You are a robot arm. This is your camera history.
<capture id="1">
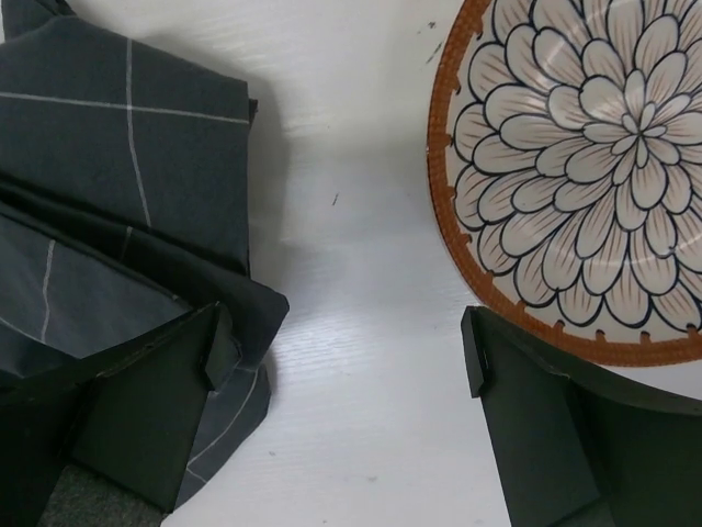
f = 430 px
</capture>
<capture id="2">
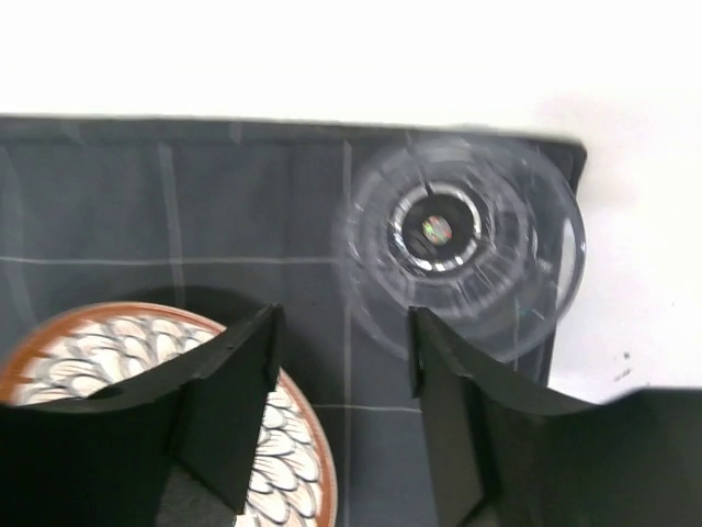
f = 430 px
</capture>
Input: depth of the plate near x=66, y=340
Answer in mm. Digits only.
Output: 237
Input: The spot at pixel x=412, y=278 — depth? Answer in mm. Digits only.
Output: 235
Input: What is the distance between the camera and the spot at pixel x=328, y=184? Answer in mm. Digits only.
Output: 228
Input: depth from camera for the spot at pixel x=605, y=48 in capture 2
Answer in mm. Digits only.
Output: 209
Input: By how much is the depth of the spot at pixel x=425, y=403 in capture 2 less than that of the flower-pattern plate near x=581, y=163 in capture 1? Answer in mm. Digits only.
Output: 82
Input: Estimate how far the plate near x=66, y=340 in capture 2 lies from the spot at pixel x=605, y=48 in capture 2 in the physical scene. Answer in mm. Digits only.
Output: 322
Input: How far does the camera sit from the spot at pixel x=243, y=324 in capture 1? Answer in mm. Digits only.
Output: 187
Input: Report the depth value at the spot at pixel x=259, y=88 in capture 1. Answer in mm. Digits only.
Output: 195
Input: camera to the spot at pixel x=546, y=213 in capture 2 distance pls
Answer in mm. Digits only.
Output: 223
